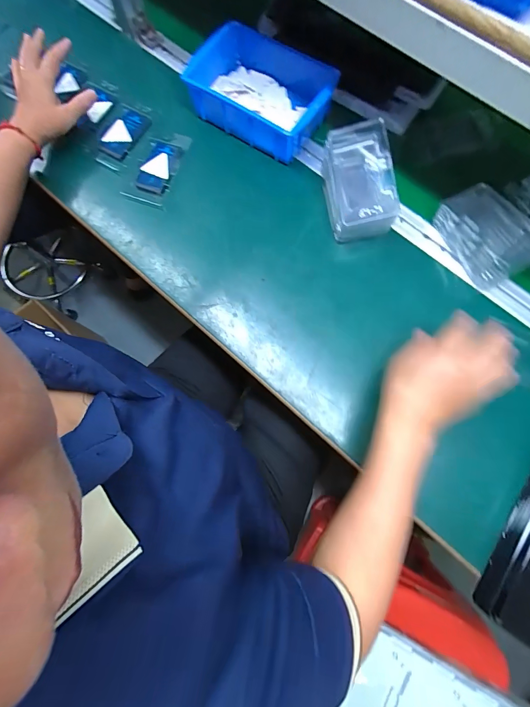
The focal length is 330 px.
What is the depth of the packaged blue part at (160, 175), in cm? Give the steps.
Edge pixels: (176, 134), (144, 203)
Physical size ≈ 12.3 cm
Size in the image = sqrt((176 - 144)^2 + (203 - 134)^2) = 76 px
Depth = focal length * physical size / size in the image = 330 * 12.3 / 76 = 53.4 cm
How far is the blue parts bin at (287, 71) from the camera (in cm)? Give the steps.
Edge pixels: (191, 57), (321, 122)
Physical size ≈ 23.1 cm
Size in the image = sqrt((321 - 191)^2 + (122 - 57)^2) = 145 px
Depth = focal length * physical size / size in the image = 330 * 23.1 / 145 = 52.6 cm
